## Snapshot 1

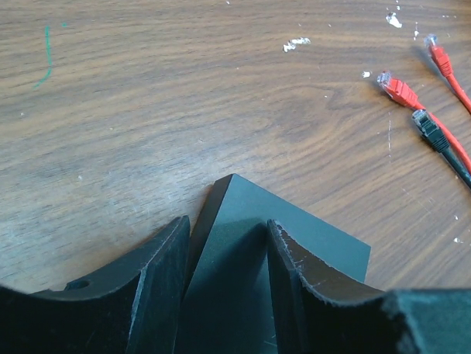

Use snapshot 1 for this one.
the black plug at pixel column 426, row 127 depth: 9.9 inches
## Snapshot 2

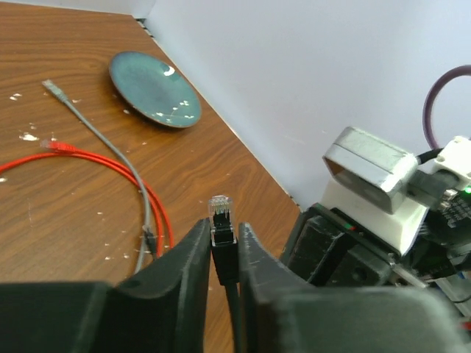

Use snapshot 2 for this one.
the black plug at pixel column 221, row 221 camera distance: 5.3 inches
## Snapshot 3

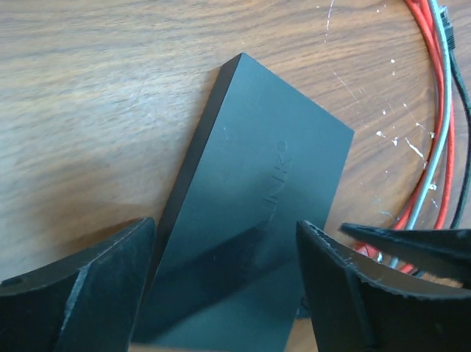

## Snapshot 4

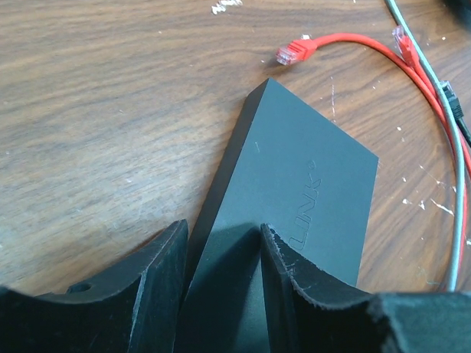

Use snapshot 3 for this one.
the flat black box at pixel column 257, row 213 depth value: 6.5 inches
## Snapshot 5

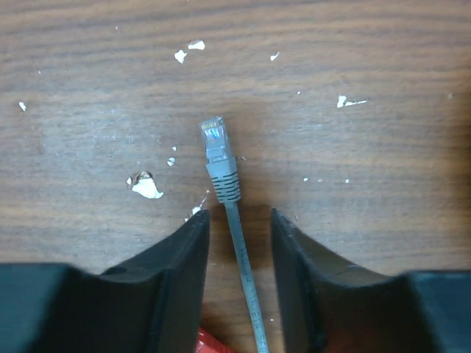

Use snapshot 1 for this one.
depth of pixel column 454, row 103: 11.3 inches
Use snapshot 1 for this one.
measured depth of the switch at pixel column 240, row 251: 5.7 inches
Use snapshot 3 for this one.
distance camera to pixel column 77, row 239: 5.6 inches
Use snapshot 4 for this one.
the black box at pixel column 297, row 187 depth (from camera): 6.5 inches
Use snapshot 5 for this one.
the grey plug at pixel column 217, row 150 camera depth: 5.7 inches
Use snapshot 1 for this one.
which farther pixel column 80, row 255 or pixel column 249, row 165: pixel column 249, row 165
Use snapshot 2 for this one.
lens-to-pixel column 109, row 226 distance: 16.1 inches
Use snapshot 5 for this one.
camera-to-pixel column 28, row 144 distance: 6.0 inches
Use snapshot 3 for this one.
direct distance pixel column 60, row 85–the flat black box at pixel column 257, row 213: 4.7 inches
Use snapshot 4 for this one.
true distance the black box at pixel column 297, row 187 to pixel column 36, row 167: 5.0 inches
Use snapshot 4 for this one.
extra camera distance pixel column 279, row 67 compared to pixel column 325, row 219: 1.7 inches
